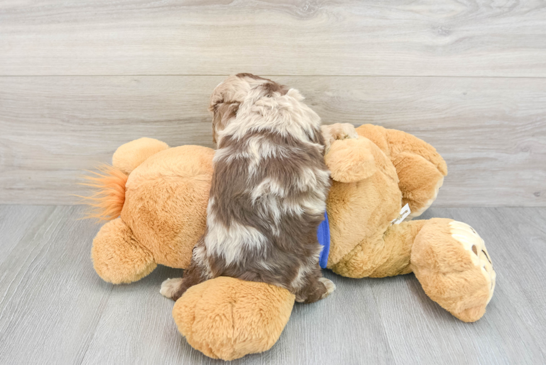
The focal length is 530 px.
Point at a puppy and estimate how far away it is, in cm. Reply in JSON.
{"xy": [264, 190], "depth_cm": 61.6}
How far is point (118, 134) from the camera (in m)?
0.838
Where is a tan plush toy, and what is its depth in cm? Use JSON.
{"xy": [354, 224], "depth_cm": 69.4}
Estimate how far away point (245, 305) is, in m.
0.604
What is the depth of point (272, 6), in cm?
74.0
